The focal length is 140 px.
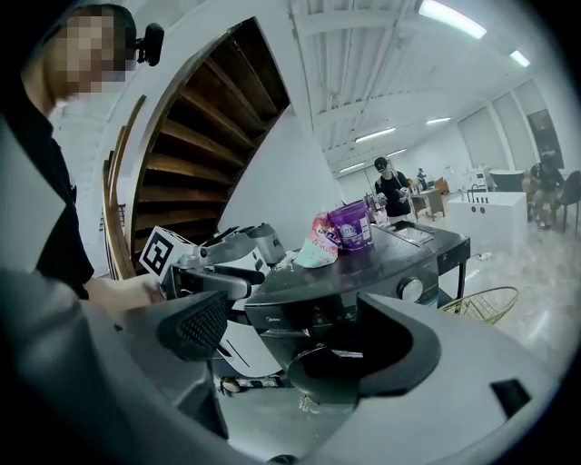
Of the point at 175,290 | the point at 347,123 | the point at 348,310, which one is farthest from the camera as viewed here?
the point at 347,123

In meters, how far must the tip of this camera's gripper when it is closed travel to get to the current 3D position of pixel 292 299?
0.279

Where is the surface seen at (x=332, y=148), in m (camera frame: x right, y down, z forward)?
(1.155, -2.273, 3.454)

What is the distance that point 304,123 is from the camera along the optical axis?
1731 mm

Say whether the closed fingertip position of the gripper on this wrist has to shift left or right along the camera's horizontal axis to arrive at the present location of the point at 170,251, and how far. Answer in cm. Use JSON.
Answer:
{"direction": "left", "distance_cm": 16.6}

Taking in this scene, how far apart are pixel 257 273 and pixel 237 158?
1685 millimetres

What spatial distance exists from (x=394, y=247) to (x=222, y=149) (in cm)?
164.1

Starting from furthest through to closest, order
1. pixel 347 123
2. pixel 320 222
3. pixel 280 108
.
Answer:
1. pixel 347 123
2. pixel 280 108
3. pixel 320 222

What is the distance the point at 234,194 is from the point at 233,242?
125.2 centimetres

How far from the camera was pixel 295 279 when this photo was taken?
46.6 centimetres

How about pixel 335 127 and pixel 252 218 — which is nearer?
pixel 252 218

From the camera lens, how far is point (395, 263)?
1.006ft

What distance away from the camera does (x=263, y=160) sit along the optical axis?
63.85 inches

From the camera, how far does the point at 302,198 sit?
65.32 inches

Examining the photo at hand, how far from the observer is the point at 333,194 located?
164.0 cm

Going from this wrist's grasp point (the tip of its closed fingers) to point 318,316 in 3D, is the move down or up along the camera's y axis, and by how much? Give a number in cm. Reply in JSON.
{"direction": "down", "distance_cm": 17.6}

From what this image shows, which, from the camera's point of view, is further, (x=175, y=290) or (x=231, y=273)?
(x=231, y=273)

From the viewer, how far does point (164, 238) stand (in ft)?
0.524

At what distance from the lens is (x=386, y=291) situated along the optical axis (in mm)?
278

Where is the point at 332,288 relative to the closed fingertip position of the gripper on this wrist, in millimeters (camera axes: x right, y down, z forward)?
(113, 99, 224)

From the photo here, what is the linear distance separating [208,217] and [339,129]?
3.103 metres

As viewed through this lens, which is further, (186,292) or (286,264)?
(286,264)

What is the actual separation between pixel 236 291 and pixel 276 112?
1.976 metres

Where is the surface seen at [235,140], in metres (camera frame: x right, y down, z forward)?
(-0.605, -0.964, 1.276)

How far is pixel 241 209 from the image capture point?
1770mm

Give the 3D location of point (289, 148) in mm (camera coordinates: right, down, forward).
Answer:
(-30, -1015, 1579)

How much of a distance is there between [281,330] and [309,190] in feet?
4.996
